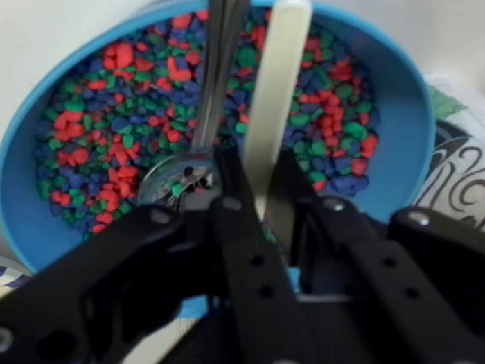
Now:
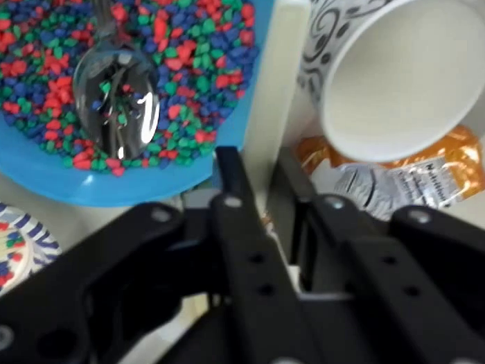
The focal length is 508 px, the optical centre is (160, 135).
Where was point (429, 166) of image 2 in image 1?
out of view
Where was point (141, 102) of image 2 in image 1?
hidden
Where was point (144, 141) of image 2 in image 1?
hidden
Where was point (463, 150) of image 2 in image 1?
out of view
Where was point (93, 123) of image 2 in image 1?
hidden
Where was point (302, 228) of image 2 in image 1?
on the gripper
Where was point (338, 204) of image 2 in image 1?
on the gripper
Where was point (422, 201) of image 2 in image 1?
hidden
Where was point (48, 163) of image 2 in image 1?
hidden
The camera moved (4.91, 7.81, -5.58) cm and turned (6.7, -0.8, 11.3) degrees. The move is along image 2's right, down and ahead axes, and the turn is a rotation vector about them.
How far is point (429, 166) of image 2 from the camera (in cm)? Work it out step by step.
Same point in image 1: out of view, so can't triangulate
Estimated depth ~ 36.4 cm
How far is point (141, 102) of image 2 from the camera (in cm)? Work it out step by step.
Same point in image 1: hidden, so can't triangulate
Estimated depth ~ 28.9 cm
